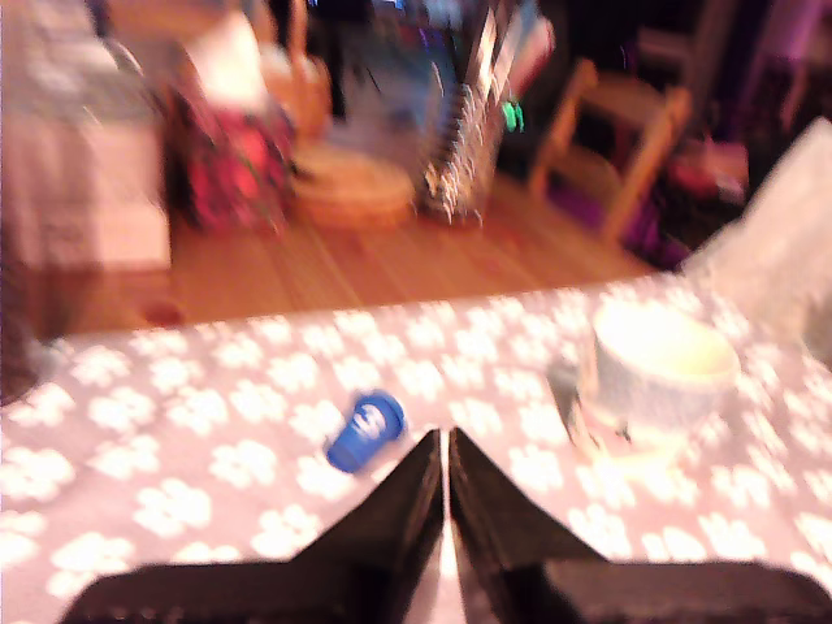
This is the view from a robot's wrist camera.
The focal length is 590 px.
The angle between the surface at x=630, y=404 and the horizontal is 85°.
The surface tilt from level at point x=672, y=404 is 85°.
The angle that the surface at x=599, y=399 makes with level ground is 87°.
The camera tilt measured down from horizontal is 28°.
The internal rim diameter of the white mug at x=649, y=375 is 8 cm.
